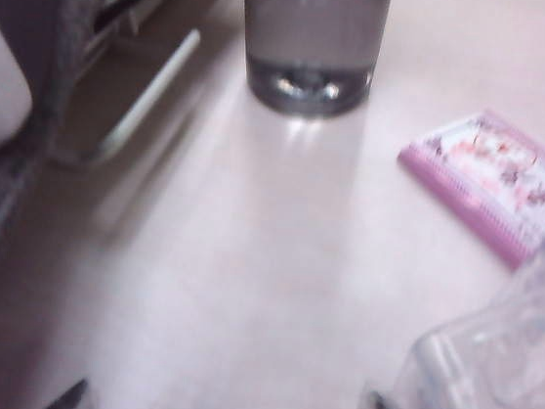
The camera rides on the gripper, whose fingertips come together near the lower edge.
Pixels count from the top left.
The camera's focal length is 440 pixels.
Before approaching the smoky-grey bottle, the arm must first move 0.028 meters right and 0.054 meters up.
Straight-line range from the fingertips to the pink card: 0.162 meters.
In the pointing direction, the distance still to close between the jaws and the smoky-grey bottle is 0.156 meters.
